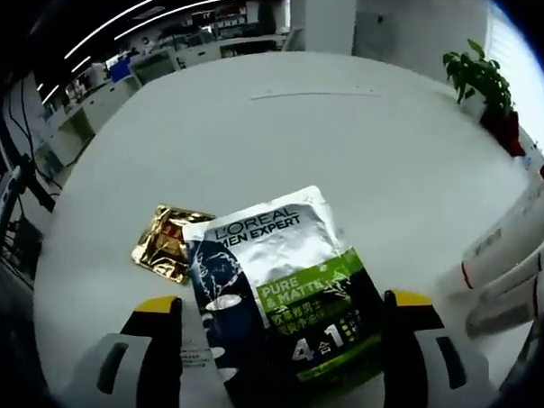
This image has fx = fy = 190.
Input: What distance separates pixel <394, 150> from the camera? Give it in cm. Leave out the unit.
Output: 20.1
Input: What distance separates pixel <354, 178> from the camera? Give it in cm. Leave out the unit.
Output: 17.3
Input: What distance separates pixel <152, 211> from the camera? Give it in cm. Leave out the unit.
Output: 16.5
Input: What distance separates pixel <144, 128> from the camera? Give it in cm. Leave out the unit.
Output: 28.5
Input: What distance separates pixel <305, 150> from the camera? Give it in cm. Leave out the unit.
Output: 20.1
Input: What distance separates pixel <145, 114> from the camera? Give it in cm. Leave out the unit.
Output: 33.0
